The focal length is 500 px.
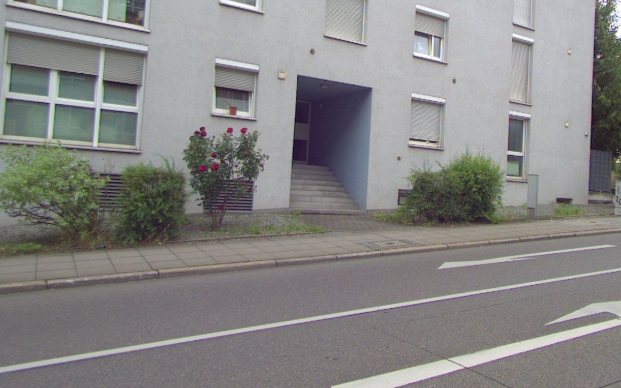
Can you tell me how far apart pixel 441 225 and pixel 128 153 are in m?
7.61

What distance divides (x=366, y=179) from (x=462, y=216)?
121 inches

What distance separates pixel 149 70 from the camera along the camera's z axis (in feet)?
39.0

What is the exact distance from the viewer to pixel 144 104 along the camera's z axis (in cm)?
1189

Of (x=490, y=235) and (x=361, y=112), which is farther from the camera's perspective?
(x=361, y=112)

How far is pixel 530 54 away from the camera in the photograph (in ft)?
58.8

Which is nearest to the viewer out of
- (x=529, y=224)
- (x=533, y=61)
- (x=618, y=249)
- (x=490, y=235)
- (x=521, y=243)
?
(x=618, y=249)

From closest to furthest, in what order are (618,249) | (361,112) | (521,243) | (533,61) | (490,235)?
(618,249) → (521,243) → (490,235) → (361,112) → (533,61)

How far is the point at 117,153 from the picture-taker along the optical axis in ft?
38.3

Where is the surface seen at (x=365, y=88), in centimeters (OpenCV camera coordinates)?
(167, -306, 1493)

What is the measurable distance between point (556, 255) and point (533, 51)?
11935mm

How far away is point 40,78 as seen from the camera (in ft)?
36.4

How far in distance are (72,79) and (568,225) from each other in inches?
486

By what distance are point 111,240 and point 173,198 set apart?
1.32 meters

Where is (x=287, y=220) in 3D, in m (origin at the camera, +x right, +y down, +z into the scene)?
(-0.53, 0.59, 11.85)

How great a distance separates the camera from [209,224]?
1110cm

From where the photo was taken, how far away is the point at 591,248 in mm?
9299

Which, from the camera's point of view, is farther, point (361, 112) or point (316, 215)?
point (361, 112)

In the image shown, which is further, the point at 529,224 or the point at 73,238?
the point at 529,224

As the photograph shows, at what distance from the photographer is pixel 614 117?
20.4 meters

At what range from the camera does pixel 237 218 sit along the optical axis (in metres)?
12.0

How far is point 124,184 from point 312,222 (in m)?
4.31

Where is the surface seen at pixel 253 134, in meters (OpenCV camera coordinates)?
(-1.47, -1.51, 13.17)
